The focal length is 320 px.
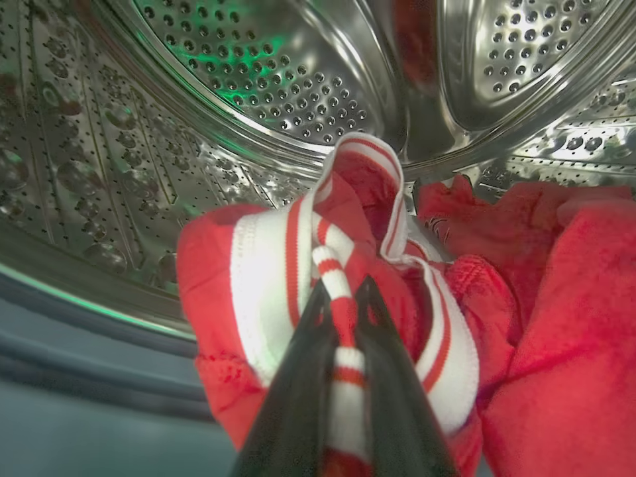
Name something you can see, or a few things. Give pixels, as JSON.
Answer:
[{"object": "clothes", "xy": [543, 311]}]

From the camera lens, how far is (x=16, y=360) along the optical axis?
123 mm

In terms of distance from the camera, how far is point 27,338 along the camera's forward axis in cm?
13.0

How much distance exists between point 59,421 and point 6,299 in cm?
5.5

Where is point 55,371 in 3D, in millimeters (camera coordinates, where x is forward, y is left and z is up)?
(128, 103, -52)

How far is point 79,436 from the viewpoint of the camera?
11.8 centimetres

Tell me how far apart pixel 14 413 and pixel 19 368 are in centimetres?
1.7

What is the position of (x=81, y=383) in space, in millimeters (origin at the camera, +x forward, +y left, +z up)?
(131, 95, -58)

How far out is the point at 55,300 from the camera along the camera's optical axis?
0.478ft

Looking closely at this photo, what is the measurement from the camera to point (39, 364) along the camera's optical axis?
127 mm

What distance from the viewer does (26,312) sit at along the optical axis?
0.136 meters

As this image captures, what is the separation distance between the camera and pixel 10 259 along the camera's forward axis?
0.147 meters

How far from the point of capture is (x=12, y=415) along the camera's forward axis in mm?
111
